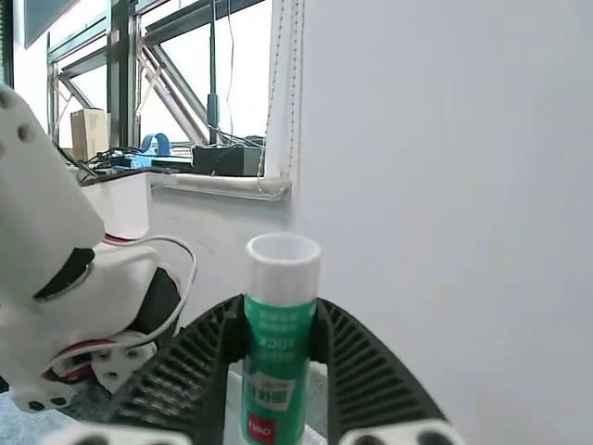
depth check: the glue stick at pixel (x=279, y=335) vs the spot at pixel (x=151, y=103), which is farther
the spot at pixel (x=151, y=103)
i need the depth for the spot at pixel (x=340, y=262)
Report lengths in millimeters.
524 millimeters
Let me know the depth of the spot at pixel (x=557, y=97). Report lengths in millimeters.
356 millimeters
Find out if the spot at pixel (x=254, y=73) is farther than 1500 millimeters from the camera
nope
Please report the distance between the lens and the spot at pixel (x=505, y=394). Report lengths in millimeters.
396 millimeters
Which object has the greater depth, the spot at pixel (x=558, y=413) or the spot at pixel (x=299, y=131)?
the spot at pixel (x=299, y=131)
So how far is the glue stick at pixel (x=279, y=335) from the spot at pixel (x=558, y=413)? Report lengths in millimeters.
366 millimeters
